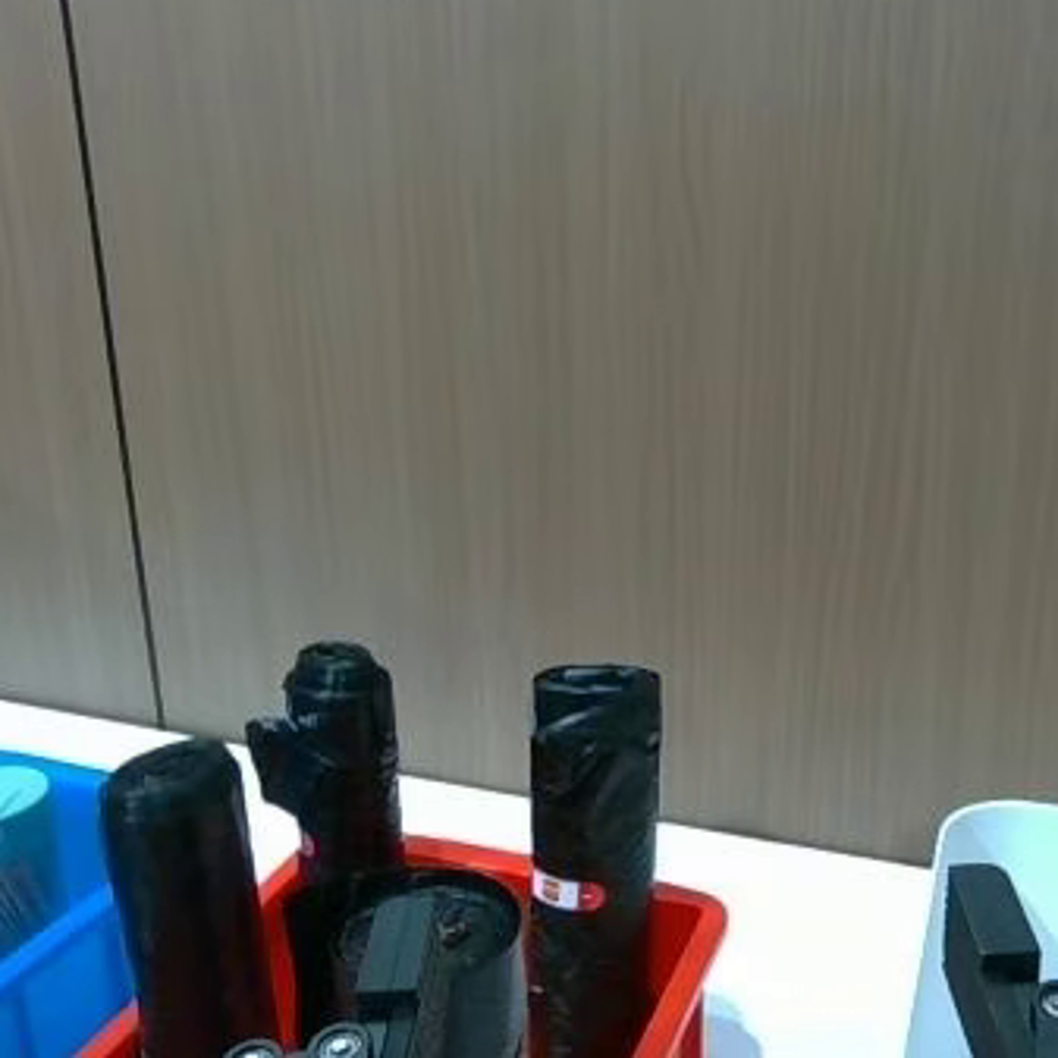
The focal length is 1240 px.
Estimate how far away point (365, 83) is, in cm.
58.7
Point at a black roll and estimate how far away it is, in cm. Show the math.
Position in the image: (598, 720)
Edges: (536, 887), (649, 889)
Apparent size = √((649 - 536)² + (889 - 887)²) = 113 px
Physical size ≈ 4.0 cm
Distance = focal length × physical size / apparent size = 1240 × 4.0 / 113 = 43.9 cm
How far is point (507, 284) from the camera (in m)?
0.595
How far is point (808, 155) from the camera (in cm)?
53.4
